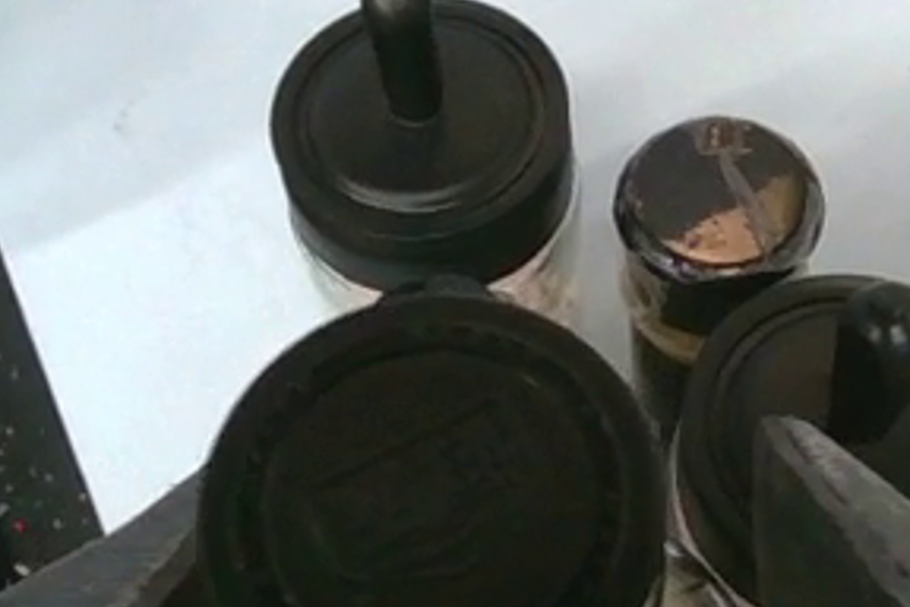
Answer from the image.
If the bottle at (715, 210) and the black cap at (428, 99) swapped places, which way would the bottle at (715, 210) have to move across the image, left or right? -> left
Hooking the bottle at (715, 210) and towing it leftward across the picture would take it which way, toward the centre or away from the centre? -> toward the centre
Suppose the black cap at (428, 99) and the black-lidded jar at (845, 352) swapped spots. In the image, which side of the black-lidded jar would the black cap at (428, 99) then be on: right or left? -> right
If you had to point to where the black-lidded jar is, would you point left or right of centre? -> right
